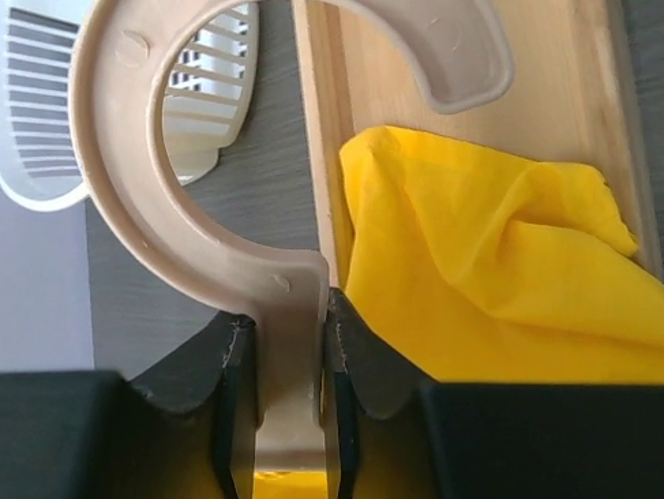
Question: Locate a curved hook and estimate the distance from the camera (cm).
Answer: (138,83), 9.2 cm

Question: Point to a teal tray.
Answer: Not in the image

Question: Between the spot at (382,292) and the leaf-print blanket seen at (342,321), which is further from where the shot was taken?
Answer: Not in this picture

